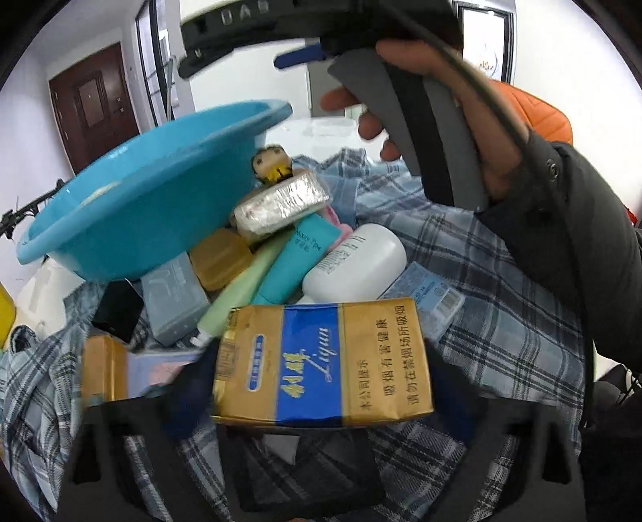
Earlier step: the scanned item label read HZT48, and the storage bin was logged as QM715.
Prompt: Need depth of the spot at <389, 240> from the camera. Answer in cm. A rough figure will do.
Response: 14

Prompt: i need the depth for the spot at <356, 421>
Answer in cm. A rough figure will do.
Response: 8

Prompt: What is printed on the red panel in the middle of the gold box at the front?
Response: The panel in the middle of the gold box is blue, not red, and it has writing on it including the number 84.

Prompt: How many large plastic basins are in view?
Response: There is one large plastic basin.

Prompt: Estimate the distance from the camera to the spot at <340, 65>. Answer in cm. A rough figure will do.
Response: 11

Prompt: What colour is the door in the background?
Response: Dark reddish brown

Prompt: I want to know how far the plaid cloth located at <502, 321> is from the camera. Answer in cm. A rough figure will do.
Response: 13

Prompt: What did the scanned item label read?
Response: The scanned item label read HZT48.

